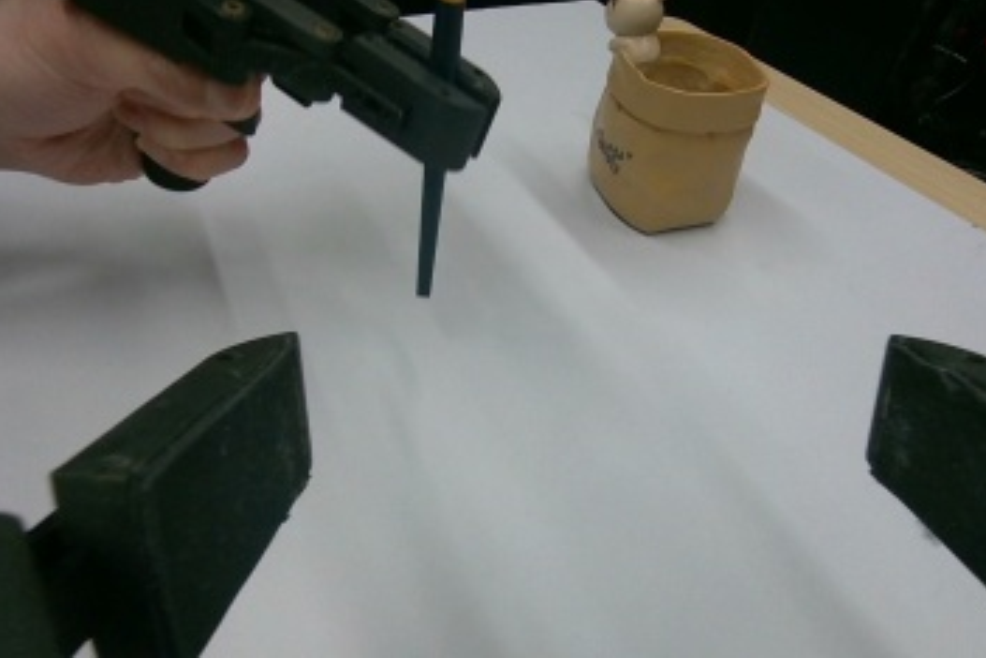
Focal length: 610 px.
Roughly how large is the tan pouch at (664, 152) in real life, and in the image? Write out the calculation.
True size ≈ 10.5 cm
Edge pixels: (640, 228), (703, 33)
Size in the image = √((703 − 640)² + (228 − 33)²) = 205 px
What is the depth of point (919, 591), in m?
0.186
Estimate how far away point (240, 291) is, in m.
0.263
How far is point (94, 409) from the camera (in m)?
0.214
